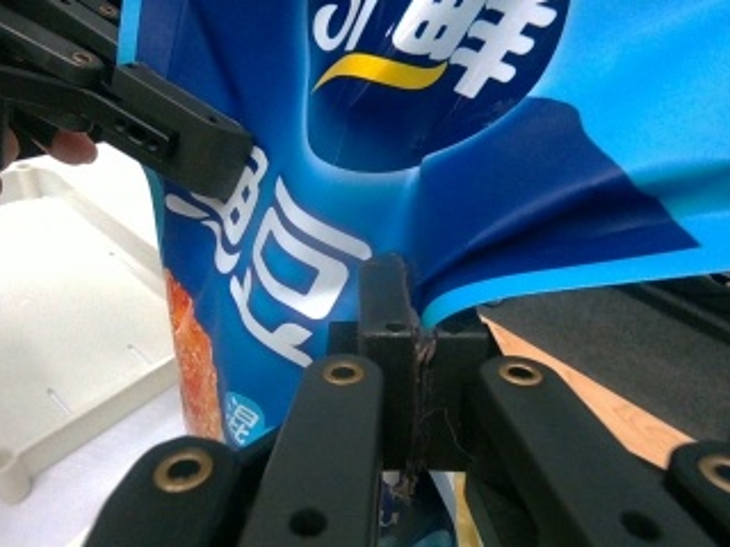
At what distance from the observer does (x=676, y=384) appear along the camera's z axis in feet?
4.693

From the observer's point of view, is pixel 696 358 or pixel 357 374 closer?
pixel 357 374

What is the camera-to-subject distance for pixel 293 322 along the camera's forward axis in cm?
12.9

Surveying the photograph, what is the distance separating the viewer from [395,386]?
7.7cm

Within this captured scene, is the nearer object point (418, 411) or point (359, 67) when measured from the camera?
point (418, 411)

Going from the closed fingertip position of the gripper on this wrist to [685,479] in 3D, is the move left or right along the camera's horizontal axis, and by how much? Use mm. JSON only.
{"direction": "right", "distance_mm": 29}

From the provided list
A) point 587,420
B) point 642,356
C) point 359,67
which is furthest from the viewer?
point 642,356

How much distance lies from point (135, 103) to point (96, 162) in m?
0.562

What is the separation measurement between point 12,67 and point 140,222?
442mm

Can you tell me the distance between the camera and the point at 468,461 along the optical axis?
0.268ft

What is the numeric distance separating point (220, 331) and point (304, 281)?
0.146 feet

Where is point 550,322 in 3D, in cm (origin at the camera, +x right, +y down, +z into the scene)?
(57.7, 15.3, 155.3)

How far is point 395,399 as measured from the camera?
0.255 feet

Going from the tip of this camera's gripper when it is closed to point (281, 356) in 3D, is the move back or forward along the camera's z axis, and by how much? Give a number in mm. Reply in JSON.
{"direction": "forward", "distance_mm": 22}

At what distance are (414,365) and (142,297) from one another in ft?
1.360

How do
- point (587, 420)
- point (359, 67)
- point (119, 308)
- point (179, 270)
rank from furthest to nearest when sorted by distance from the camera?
point (119, 308)
point (179, 270)
point (359, 67)
point (587, 420)

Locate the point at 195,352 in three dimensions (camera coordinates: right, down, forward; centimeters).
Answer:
(-5.8, 2.7, 16.7)

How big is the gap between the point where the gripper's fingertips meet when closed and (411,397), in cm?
3.6

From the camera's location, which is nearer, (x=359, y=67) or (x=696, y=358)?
(x=359, y=67)

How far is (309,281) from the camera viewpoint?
0.412 ft

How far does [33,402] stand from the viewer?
0.338m

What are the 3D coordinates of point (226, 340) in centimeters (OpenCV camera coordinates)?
(-4.3, 2.1, 15.2)

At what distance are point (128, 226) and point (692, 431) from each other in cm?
143.3

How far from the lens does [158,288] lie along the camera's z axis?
44.4 cm

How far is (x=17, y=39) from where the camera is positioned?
0.381 feet

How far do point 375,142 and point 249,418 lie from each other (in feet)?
0.298

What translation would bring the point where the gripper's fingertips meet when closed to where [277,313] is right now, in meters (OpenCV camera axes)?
(-0.030, 0.002, 0.020)
